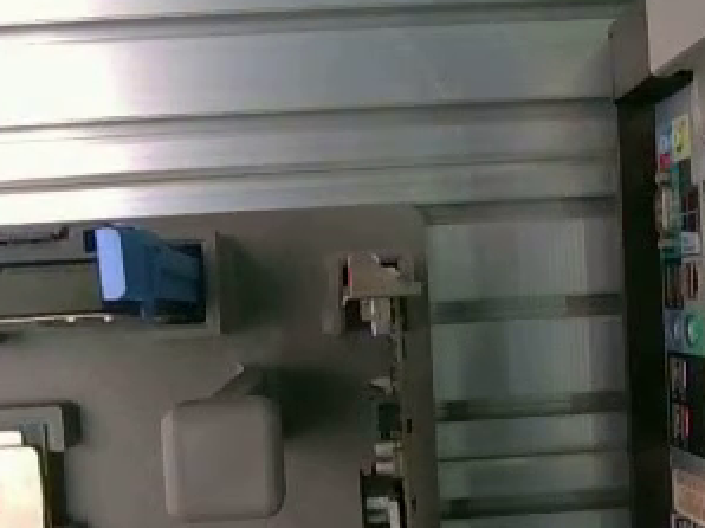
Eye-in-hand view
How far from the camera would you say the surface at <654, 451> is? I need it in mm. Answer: 358 mm
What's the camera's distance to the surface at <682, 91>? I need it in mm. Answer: 338 mm
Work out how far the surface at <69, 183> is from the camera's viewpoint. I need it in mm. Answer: 375 mm
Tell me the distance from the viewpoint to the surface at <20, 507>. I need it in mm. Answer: 349 mm
